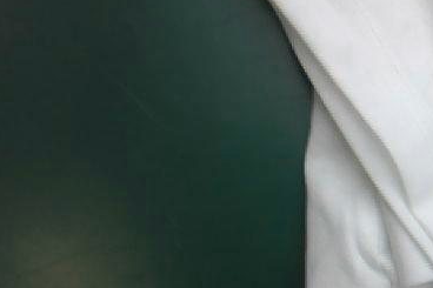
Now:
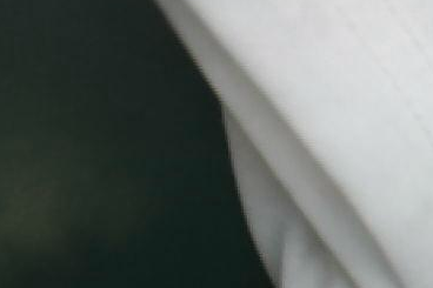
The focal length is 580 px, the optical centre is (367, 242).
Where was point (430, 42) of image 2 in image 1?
[409, 91]
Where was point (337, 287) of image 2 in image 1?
[352, 204]
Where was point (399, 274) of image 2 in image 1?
[383, 192]
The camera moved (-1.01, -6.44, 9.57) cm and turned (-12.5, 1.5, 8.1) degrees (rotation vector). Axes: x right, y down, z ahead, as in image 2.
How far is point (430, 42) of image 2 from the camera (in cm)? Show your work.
Match in image 1: (409, 91)
Lens distortion: small
Corrected for the turn = (409, 91) rotated by (12.5, -1.5, -8.1) degrees = (364, -58)
Disparity in y = -58 - 42 = -100 px
Pixels from centre = -58 - 242 = -300 px
Depth = (focal length * move down - pixels from centre * move ahead) / disparity = (580 * (-6.44) - (-300) * 9.57) / (-100) = (-3735.2 - (-2871)) / (-100) = -864.2 / (-100) = 8.6 cm
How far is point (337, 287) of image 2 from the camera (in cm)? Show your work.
Match in image 1: (352, 204)
Lens distortion: small
Corrected for the turn = (352, 204) rotated by (12.5, -1.5, -8.1) degrees = (321, 77)
Disparity in y = 77 - 287 = -210 px
Pixels from centre = 77 - 242 = -165 px
Depth = (focal length * move down - pixels from centre * move ahead) / disparity = (580 * (-6.44) - (-165) * 9.57) / (-210) = (-3735.2 - (-1579.05)) / (-210) = -2156.15 / (-210) = 10.3 cm
